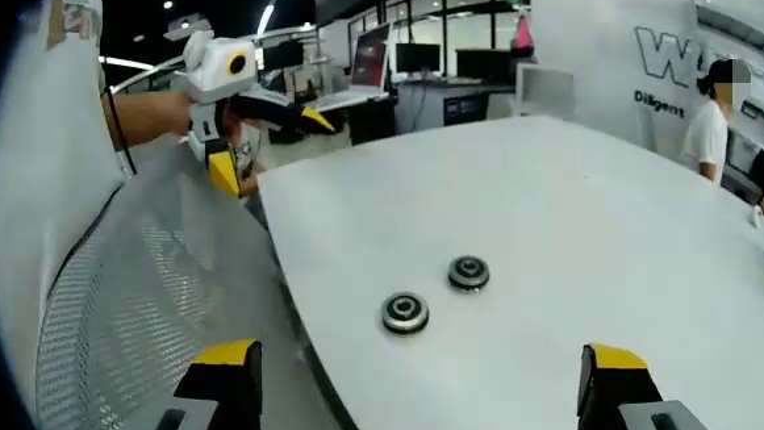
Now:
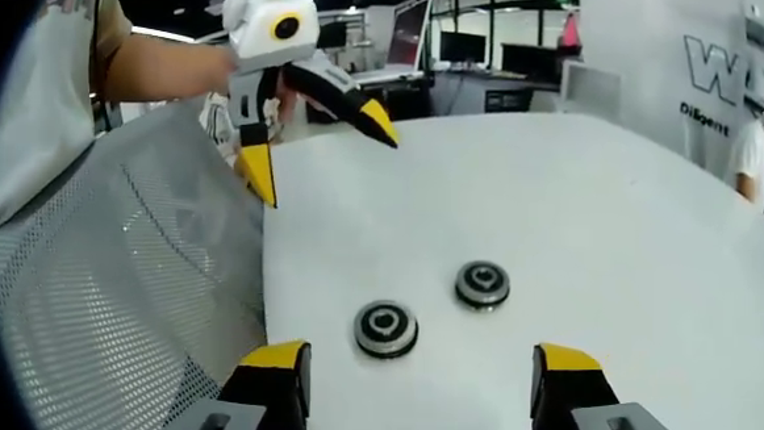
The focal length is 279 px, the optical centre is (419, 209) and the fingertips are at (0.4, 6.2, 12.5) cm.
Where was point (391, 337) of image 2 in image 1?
[411, 317]
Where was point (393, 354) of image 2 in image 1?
[413, 329]
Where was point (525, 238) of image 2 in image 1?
[497, 234]
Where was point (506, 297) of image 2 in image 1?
[488, 280]
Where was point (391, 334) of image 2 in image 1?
[410, 315]
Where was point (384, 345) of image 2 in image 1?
[406, 323]
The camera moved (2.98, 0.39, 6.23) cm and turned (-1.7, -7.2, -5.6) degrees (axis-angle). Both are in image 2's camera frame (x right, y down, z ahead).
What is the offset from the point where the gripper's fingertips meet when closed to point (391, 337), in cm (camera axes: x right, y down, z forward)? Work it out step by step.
Same point in image 1: (411, 317)
Lens distortion: small
Without the rotation = (411, 317) rotated by (1.7, 7.2, 5.6) degrees = (436, 308)
Shift in x = 436 - 391 = 45 px
Pixels from centre = 436 - 419 = 17 px
Depth = (focal length * move right - pixels from centre * move ahead) / shift = (279 * 2.98 - 17 * 6.23) / 45 = (831.42 - 105.91) / 45 = 725.51 / 45 = 16.1 cm
Right of the camera: about -1.7 cm
Down from the camera: about 8.1 cm
From the fingertips = (right, down, depth) - fingertips = (-1.7, 8.1, 16.1) - (0.4, 6.2, 12.5) = (-2.1, 1.9, 3.6) cm
Between the fingers? no
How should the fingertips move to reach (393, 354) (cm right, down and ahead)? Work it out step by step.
Same point in image 1: (413, 329)
Lens distortion: noticeable, but triangulation still works here
Without the rotation = (413, 329) rotated by (1.7, 7.2, 5.6) degrees = (437, 320)
Shift in x = 437 - 393 = 44 px
Pixels from centre = 437 - 419 = 18 px
Depth = (focal length * move right - pixels from centre * move ahead) / shift = (279 * 2.98 - 18 * 6.23) / 44 = (831.42 - 112.14) / 44 = 719.28 / 44 = 16.3 cm
Right of the camera: about -1.6 cm
Down from the camera: about 9.4 cm
From the fingertips = (right, down, depth) - fingertips = (-1.6, 9.4, 16.3) - (0.4, 6.2, 12.5) = (-2.0, 3.2, 3.8) cm
Between the fingers? no
